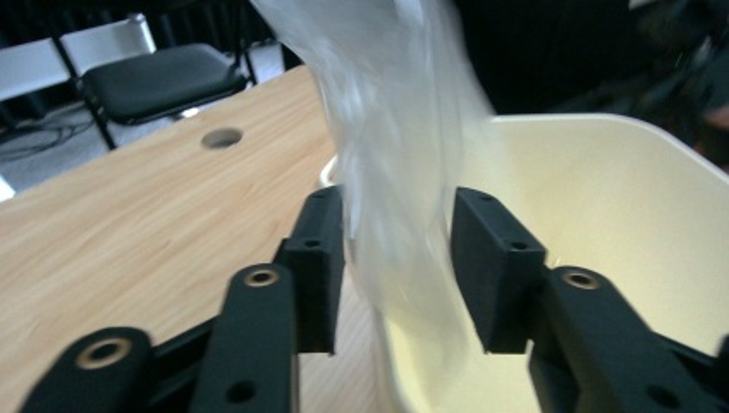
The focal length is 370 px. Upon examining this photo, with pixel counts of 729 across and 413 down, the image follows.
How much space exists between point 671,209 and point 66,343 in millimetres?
404

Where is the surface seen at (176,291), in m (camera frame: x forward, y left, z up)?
(0.291, 0.148, -0.066)

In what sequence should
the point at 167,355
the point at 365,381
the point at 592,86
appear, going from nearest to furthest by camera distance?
1. the point at 167,355
2. the point at 365,381
3. the point at 592,86

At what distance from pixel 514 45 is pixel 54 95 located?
200.8 cm

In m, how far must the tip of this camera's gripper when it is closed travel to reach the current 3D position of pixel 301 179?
0.296

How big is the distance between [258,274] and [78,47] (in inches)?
75.50

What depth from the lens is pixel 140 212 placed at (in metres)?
0.361

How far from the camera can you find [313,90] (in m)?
0.563

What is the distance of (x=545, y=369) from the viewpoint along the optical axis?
0.071 meters

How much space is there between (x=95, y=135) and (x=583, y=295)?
2.029 m

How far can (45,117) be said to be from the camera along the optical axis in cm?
170.7

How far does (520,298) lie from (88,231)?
39.3 centimetres

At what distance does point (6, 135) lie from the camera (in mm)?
1619

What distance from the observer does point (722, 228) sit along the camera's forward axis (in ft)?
0.651

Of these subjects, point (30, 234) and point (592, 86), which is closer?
point (30, 234)

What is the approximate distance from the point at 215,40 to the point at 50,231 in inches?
85.48

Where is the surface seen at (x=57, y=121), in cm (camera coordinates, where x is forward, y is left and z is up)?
(172.9, 143.5, 40.0)

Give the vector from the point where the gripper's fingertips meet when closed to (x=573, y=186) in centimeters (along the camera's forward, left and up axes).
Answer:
(13.8, -13.2, 2.1)

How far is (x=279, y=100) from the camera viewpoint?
538 mm

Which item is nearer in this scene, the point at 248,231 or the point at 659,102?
the point at 659,102

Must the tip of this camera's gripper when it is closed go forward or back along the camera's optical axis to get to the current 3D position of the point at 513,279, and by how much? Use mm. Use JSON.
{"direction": "back", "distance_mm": 38}

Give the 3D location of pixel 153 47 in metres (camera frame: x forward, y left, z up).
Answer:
(1.669, 0.950, 0.719)

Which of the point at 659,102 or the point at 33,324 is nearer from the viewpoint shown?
the point at 659,102

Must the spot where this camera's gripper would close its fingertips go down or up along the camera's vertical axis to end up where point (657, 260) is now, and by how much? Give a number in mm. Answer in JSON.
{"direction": "down", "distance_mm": 25}

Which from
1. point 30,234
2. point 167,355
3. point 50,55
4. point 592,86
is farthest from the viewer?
point 50,55

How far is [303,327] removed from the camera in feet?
0.265

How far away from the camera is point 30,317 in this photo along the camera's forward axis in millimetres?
276
